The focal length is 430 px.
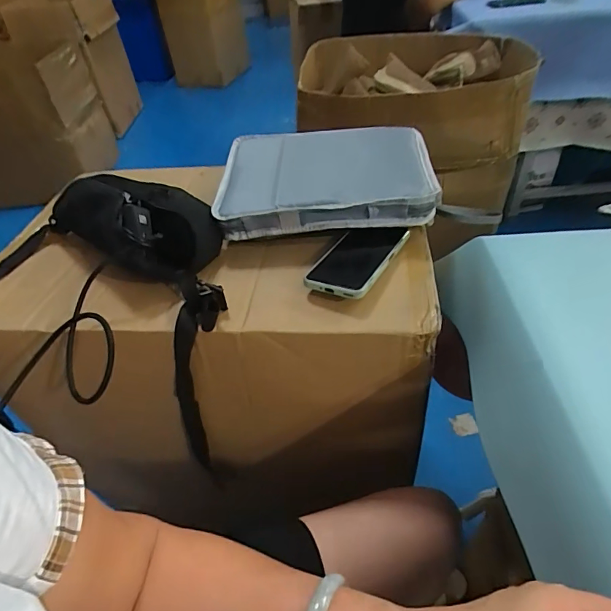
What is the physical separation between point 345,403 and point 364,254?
0.625ft

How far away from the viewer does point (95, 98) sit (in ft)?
6.211

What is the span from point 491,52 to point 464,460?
3.319 feet

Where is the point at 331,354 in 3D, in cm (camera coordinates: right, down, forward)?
(2.9, 5.5, 48.0)

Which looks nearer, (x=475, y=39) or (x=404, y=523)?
(x=404, y=523)

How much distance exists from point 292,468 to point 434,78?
1.031 meters

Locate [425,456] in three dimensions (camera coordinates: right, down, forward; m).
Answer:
(0.300, 0.379, 1.076)

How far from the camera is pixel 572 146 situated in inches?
56.50

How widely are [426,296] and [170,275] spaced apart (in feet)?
0.989

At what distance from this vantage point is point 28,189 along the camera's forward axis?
1.770 m

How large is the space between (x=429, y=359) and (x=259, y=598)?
288mm

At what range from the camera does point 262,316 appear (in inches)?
19.07

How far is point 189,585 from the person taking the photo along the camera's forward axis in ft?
0.950

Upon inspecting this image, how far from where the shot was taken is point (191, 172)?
735 millimetres

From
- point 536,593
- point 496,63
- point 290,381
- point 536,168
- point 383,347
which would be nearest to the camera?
point 536,593

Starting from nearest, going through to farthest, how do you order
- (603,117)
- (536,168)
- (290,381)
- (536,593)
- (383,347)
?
(536,593) < (383,347) < (290,381) < (603,117) < (536,168)

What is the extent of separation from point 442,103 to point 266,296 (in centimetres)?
71.6

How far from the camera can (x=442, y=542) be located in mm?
478

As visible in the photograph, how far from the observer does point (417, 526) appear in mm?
477

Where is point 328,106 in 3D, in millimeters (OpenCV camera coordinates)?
(56, -488, 1055)

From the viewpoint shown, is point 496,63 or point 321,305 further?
point 496,63

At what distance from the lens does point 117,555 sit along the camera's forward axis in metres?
0.279

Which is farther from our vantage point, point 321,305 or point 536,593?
point 321,305
